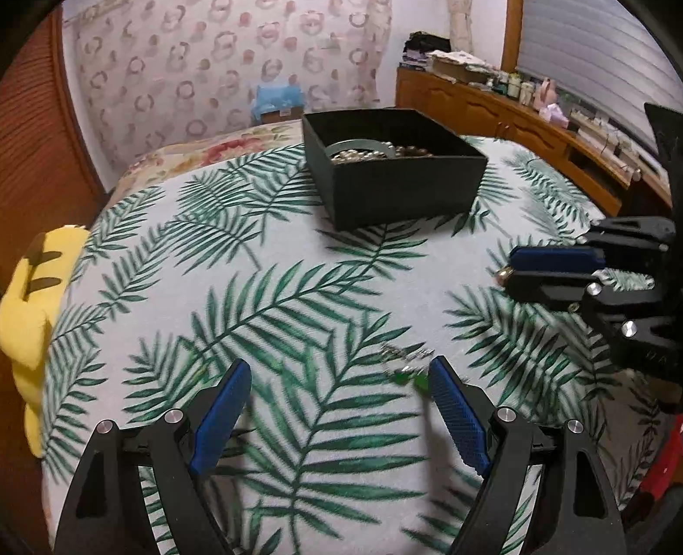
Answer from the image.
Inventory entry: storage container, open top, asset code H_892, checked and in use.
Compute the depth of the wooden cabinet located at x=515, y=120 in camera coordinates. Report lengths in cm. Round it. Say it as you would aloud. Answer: One hundred centimetres.
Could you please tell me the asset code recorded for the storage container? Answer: The recorded asset code is H_892.
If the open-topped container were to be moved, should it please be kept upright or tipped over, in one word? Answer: Upright
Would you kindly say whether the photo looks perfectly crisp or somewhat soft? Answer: The photo looks somewhat soft, with limited fine detail in the background.
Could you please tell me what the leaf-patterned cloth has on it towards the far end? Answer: An open black box is resting on the cloth towards its far end.
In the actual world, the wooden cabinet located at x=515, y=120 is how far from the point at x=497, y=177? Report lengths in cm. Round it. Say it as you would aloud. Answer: One hundred twenty-five centimetres.
